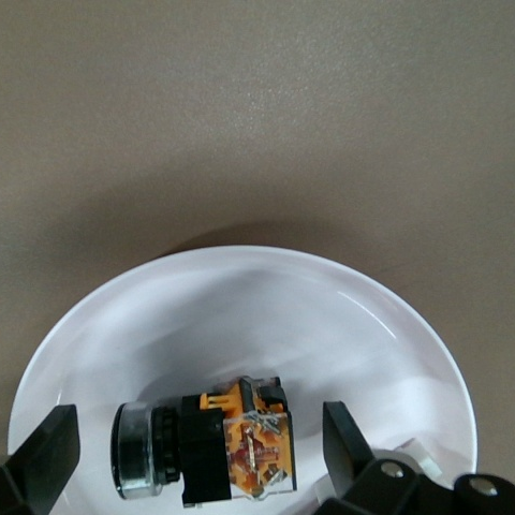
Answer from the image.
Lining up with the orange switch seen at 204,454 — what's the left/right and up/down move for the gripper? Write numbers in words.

right: zero centimetres, then down: one centimetre

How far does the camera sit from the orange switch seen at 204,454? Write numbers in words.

fifteen centimetres

